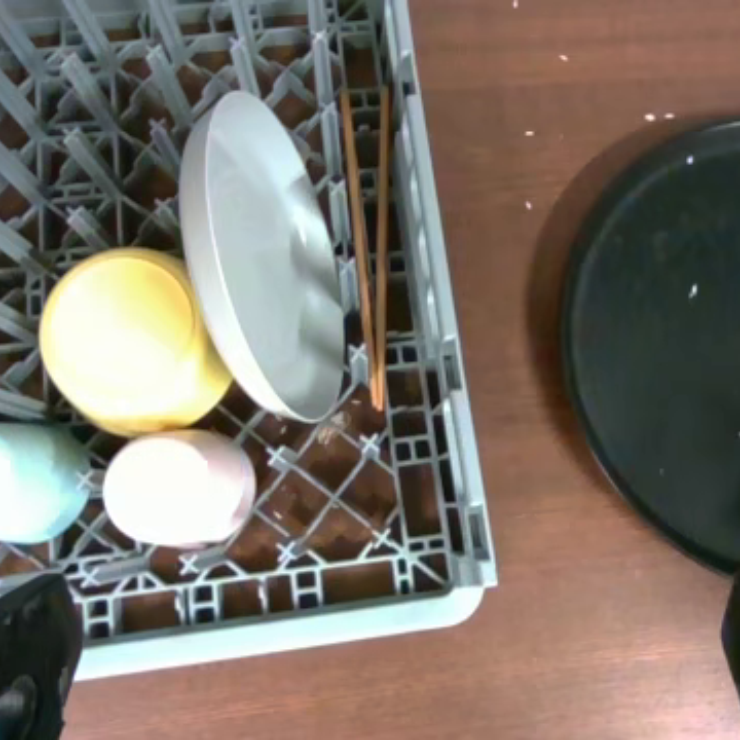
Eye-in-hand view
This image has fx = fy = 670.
Moving straight along its axis, the tool tip reaches the level of the plate at (264, 255) after 12.3 in.
Measured from the fingertips, the yellow bowl at (128, 340) is 12.9 in away.
Relative to the end effector, the plate at (264, 255) falls on the left.
